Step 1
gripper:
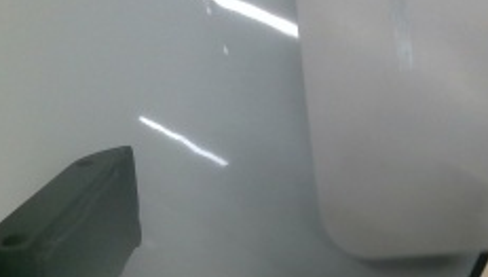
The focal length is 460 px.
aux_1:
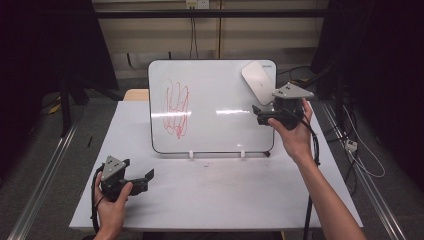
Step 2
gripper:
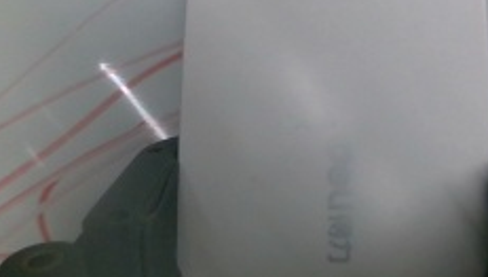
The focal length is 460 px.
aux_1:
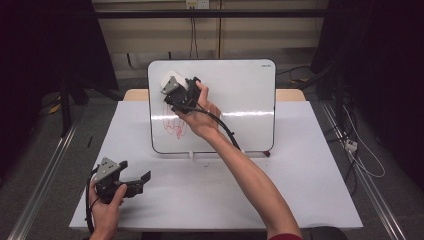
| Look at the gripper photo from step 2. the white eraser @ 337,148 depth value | 8.5cm |
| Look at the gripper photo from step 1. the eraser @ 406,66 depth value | 14.4cm |
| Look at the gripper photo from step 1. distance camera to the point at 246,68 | 17.5cm |
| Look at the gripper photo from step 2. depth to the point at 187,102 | 8.9cm |
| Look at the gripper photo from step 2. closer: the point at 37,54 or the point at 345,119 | The point at 345,119 |
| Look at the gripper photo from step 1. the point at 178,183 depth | 17.8cm |
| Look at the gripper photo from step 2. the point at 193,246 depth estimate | 8.7cm |
